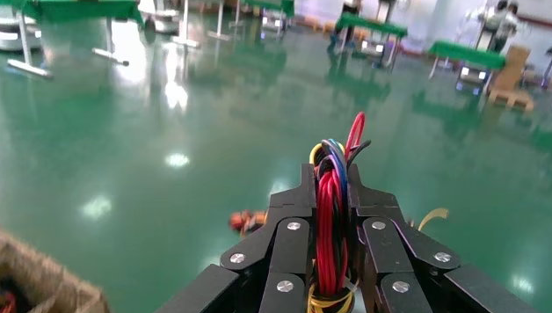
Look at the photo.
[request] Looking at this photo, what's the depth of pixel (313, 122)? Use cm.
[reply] 316.0 cm.
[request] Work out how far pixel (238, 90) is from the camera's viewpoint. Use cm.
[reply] Somewhere near 355.3 cm.
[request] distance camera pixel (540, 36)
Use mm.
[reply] It's roughly 5912 mm from the lens.
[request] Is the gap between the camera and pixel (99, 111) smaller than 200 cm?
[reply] no
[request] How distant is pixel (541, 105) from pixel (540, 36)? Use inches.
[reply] Looks like 63.6 in.
